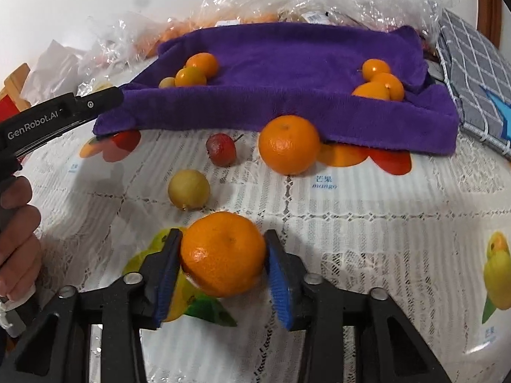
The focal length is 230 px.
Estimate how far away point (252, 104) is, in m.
0.170
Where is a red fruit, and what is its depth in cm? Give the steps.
Position in the image: (220, 149)
Edges: (218, 133), (224, 167)
Span in pixels = √((224 − 218)² + (167 − 133)²) = 35 px
Physical span ≈ 2.5 cm
Depth = focal length × physical span ÷ span in pixels = 230 × 2.5 ÷ 35 = 16.4 cm
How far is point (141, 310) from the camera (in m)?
0.063
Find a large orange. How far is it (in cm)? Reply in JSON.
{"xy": [289, 144], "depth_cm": 13.4}
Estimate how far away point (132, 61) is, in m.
0.354
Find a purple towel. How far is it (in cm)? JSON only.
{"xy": [293, 73], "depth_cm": 23.0}
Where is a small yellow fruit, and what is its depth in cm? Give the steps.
Position in the image: (189, 189)
Edges: (167, 189), (210, 189)
Span in pixels = 210 − 167 = 43 px
Physical span ≈ 2.8 cm
Depth = focal length × physical span ÷ span in pixels = 230 × 2.8 ÷ 43 = 15.0 cm
